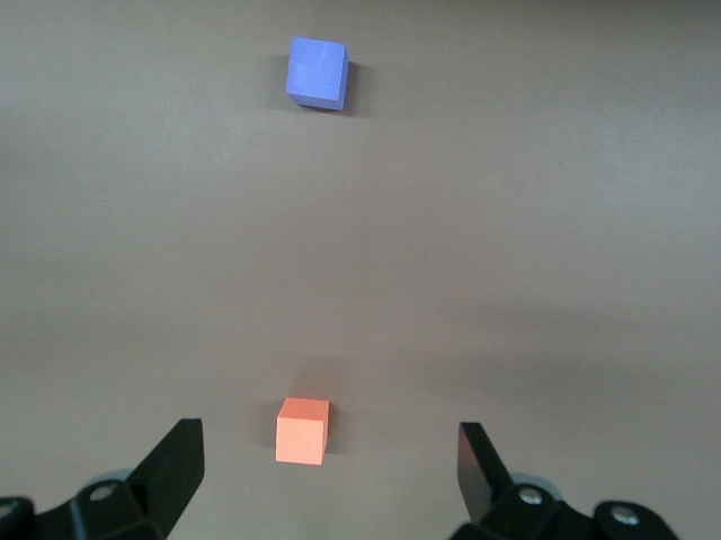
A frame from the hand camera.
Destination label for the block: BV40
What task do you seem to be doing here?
I seem to be getting ready to pick up or move small blocks, though nothing is in my grip yet.

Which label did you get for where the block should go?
The block should go to the place labelled BV40.

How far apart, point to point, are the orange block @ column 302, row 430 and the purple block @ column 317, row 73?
431 mm

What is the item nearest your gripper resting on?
The orange block is resting on a plain grey surface.

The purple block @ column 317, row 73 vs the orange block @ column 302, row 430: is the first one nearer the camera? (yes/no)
yes

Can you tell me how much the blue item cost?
I can't tell its price from a photo.

